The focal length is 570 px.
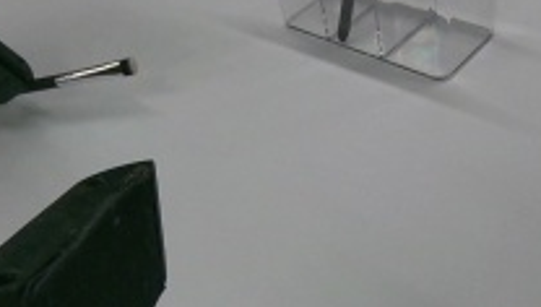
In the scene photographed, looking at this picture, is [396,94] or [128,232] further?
[396,94]

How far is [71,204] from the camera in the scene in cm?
8.2

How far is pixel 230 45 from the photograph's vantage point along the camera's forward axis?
0.374m

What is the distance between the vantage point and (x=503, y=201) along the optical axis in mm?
235

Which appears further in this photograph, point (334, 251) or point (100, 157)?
point (100, 157)

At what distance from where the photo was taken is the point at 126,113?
34.4cm

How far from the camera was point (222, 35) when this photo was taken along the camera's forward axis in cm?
38.5

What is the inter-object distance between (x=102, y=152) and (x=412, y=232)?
176 mm

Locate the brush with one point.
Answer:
(81, 76)

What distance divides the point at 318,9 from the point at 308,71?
0.126 feet

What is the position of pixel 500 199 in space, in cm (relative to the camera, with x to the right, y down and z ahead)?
(10.1, 2.0, 23.7)

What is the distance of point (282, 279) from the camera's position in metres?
0.234

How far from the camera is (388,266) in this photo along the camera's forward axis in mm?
226

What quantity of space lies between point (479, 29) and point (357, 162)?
0.109 m

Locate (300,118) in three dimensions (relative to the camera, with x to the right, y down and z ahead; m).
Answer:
(0.017, -0.019, 0.305)

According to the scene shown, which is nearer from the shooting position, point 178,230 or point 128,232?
point 128,232

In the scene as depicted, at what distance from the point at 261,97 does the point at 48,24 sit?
0.210 m

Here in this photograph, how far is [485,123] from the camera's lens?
272mm
